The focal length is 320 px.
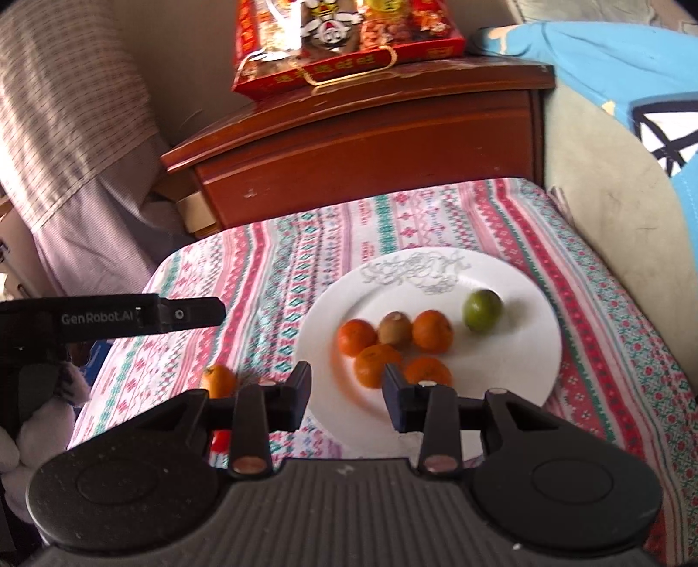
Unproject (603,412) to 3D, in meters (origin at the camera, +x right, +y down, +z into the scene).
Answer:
(0.175, 0.081, 0.158)

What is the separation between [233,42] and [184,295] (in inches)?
24.88

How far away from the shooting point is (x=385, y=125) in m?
0.34

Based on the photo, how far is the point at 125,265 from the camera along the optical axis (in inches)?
21.33

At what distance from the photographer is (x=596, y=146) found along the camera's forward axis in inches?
9.03

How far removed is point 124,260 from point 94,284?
0.11m

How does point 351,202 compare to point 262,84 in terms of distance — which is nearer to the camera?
point 351,202

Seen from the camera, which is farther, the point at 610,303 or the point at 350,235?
the point at 350,235

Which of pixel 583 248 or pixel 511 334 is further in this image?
pixel 583 248

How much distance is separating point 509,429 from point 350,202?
1.252 feet

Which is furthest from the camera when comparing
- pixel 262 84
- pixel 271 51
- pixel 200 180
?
pixel 262 84

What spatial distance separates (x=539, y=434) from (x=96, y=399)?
1.435 ft

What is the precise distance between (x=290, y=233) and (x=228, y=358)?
19.5cm

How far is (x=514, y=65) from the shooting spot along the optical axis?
0.862ft

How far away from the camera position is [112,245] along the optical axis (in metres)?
0.51

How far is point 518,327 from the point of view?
22.8 centimetres

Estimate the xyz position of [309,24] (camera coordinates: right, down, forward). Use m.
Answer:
(-0.060, -0.444, 0.396)

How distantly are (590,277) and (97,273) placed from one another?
2.620 ft

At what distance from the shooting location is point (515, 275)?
0.26m

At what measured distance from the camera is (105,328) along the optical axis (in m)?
0.12

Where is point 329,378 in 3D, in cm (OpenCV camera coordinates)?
(-1.3, 6.5, 24.3)

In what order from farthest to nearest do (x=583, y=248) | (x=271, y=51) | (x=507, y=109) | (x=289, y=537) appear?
(x=271, y=51) → (x=507, y=109) → (x=583, y=248) → (x=289, y=537)

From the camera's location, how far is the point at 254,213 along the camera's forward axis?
432 mm
